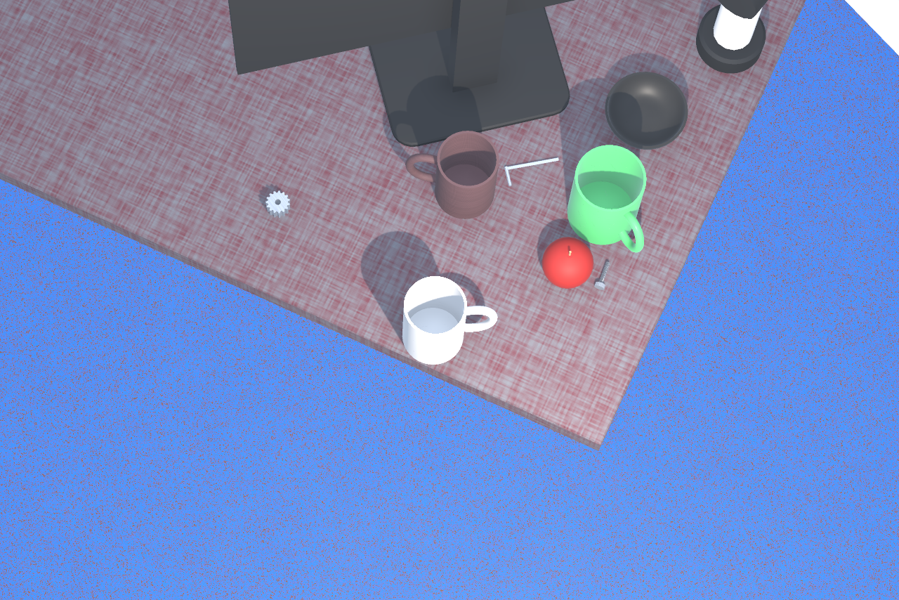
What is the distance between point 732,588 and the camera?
3497mm

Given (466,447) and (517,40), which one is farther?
(466,447)

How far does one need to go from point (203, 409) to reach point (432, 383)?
0.341 m

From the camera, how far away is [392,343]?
280.2 cm

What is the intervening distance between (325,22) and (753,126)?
121.1 centimetres

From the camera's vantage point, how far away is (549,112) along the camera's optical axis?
2892 mm

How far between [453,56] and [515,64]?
118 mm

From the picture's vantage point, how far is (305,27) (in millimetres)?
2685

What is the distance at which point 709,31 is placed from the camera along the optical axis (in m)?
2.906

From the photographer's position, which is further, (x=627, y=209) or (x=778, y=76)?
(x=778, y=76)

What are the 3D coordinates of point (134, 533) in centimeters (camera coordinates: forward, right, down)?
(349.3, -45.6, 33.8)

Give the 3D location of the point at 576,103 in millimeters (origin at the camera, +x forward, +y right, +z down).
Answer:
(2908, 154, -236)

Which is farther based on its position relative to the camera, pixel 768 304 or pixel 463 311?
pixel 768 304

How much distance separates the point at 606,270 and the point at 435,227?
0.682 feet

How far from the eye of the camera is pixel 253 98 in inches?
114.02

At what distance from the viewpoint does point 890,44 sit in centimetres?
263.3

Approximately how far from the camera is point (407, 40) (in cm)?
291.6
